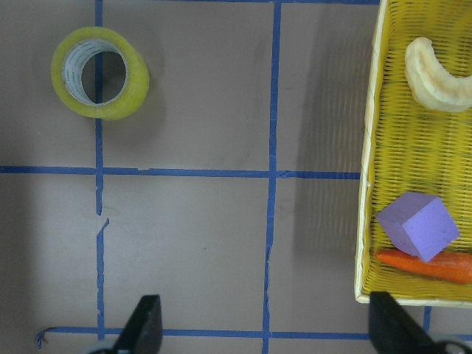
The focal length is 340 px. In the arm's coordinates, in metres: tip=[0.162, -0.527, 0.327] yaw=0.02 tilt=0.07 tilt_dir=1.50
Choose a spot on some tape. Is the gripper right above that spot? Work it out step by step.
Tape: pixel (85, 42)
Going straight down, the gripper lands at: (246, 211)
Offset right in the image ≈ -0.197 m
Offset up in the image ≈ 0.221 m
Image right, in the arm's axes = (cos(yaw), sin(yaw)) = (cos(0.02), sin(0.02)) = (1.000, 0.020)
Image up, in the arm's axes = (-sin(yaw), cos(yaw)) = (-0.020, 1.000)
Move = offset right * image right + offset up * image up = -0.197 * (1.000, 0.020) + 0.221 * (-0.020, 1.000) = (-0.201, 0.217) m
Target = tip + move = (0.162, -0.527) + (-0.201, 0.217) = (-0.039, -0.310) m
Length of the move = sqrt((-0.201)^2 + 0.217^2) = 0.296 m
Lined up (within 0.02 m)? 0.296 >= 0.02, so no
